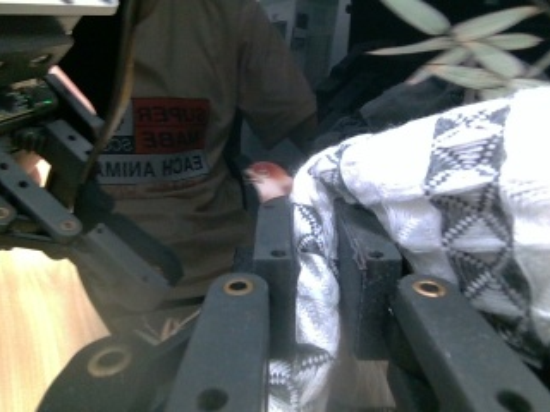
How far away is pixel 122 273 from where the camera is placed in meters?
0.155

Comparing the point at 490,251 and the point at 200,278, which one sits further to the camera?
the point at 200,278

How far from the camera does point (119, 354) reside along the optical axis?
0.059 metres

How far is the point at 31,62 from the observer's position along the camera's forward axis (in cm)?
14.6

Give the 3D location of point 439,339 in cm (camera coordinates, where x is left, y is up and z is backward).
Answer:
(-2.5, -2.0, -5.6)

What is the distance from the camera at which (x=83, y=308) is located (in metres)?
0.281

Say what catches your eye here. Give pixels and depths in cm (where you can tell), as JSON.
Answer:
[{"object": "tray", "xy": [466, 43]}, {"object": "cloth", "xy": [499, 181], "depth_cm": 6.5}]

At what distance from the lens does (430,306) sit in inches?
2.47

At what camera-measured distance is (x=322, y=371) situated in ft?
0.247

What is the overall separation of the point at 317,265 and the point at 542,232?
4.4 centimetres

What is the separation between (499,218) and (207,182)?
1.221 ft

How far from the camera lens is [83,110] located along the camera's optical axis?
0.181 m

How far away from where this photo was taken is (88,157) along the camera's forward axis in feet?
0.565

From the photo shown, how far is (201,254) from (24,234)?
0.210m

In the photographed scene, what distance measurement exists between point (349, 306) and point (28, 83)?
0.166 m

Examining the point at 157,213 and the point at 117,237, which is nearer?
the point at 117,237

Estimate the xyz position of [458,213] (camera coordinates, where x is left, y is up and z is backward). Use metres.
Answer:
(-0.035, -0.002, -0.072)

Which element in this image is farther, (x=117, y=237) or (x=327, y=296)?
(x=117, y=237)
